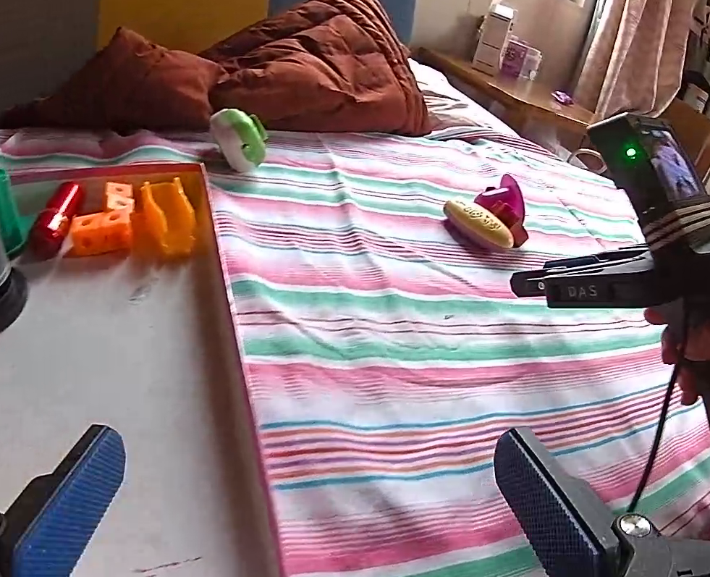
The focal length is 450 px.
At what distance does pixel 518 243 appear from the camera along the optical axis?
0.42m

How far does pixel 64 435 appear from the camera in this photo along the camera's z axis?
160mm

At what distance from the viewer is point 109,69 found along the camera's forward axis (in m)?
0.36

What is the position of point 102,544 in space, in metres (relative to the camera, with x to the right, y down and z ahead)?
(-0.095, 0.099, 0.130)

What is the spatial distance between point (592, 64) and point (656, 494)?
1.74 m

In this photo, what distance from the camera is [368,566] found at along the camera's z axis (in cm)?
15.4

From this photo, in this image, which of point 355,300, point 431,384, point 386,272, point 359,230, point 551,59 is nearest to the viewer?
point 431,384

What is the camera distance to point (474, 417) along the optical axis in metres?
0.23

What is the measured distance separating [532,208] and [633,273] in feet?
1.09

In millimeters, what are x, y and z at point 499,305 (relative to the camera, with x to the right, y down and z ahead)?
(112, 12, 332)

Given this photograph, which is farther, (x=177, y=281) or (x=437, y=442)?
(x=177, y=281)

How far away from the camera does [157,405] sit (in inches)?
7.35

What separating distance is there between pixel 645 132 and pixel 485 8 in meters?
1.46

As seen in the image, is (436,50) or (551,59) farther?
(551,59)

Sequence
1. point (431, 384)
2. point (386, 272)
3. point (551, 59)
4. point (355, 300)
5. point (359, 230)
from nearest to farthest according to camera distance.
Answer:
point (431, 384) → point (355, 300) → point (386, 272) → point (359, 230) → point (551, 59)

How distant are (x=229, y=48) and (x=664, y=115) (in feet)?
5.79

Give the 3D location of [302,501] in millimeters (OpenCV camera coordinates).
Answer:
(-20, 89, 170)

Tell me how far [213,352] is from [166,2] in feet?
2.96

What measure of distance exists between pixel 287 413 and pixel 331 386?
0.03m

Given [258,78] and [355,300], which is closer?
[355,300]

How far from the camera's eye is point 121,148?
378 millimetres

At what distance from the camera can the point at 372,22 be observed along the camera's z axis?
61.3cm

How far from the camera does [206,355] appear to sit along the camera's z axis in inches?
8.54
